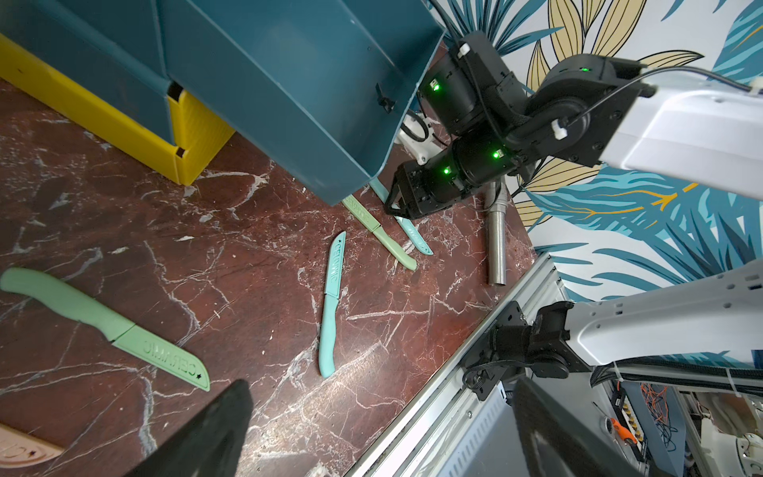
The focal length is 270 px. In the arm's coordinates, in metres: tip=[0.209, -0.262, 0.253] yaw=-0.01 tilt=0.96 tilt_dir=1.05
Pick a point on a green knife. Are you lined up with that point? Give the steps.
Green knife: pixel (72, 310)
Where the gripper would land if lowered vertically: (251, 352)
Error right in the picture ≈ -0.139 m
Error up in the picture ≈ 0.035 m
Picture right, in the arm's axes = (cos(yaw), sin(yaw)) = (cos(-0.01), sin(-0.01)) = (1.000, -0.010)
Picture up, in the arm's axes = (-sin(yaw), cos(yaw)) = (0.010, 1.000)
Move = error right × picture right + error up × picture up = -0.139 × (1.000, -0.010) + 0.035 × (0.010, 1.000) = (-0.139, 0.036) m
Goal = tip + move = (0.209, -0.262) + (-0.139, 0.036) = (0.070, -0.226) m
Distance to move = √((-0.139)² + 0.036²) = 0.144 m
Lined up (within 0.02 m)? 0.144 ≥ 0.02, so no
